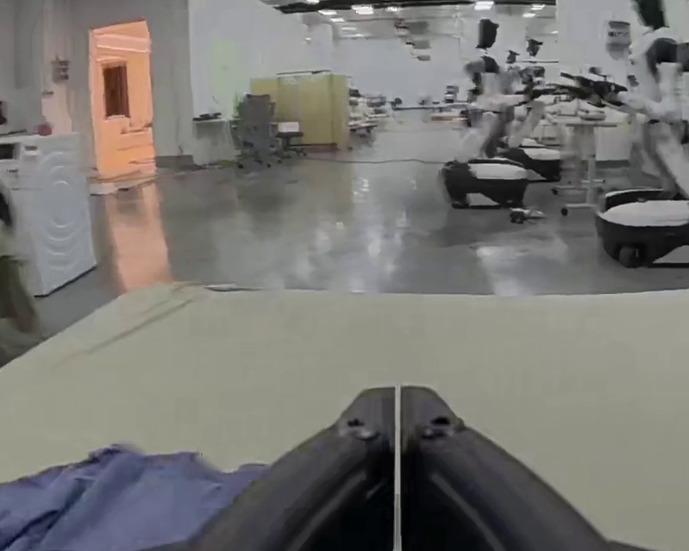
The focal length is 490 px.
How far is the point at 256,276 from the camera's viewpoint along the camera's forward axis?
2.823 m

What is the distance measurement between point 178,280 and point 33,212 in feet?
2.974

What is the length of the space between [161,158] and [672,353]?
7384 mm

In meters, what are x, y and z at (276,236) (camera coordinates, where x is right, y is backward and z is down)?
(-0.504, -3.603, -0.278)

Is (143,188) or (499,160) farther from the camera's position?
(143,188)

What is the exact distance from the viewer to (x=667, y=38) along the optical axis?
1.919m

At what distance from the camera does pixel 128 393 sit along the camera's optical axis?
0.814m

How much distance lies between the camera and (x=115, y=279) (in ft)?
9.053

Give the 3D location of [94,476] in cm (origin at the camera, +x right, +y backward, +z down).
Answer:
(-33.4, -58.3, 28.0)

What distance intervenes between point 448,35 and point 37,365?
7.681 m

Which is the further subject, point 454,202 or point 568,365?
point 454,202

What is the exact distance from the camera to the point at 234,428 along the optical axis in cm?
73.0

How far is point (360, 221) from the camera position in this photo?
12.736 feet

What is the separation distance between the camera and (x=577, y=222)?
3324 mm

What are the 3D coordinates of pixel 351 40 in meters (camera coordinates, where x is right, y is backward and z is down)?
(0.063, -7.371, -3.814)

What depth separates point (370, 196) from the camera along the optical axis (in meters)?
4.731

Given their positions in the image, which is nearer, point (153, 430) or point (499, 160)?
point (153, 430)

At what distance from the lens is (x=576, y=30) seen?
490.3cm

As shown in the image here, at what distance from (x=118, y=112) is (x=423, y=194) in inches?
213.21

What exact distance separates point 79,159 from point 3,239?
1.070m

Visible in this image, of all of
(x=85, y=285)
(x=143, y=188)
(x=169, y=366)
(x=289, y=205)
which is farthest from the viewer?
(x=143, y=188)

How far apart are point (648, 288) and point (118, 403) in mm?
2289

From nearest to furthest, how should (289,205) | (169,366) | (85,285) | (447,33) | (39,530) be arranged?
1. (39,530)
2. (169,366)
3. (85,285)
4. (289,205)
5. (447,33)
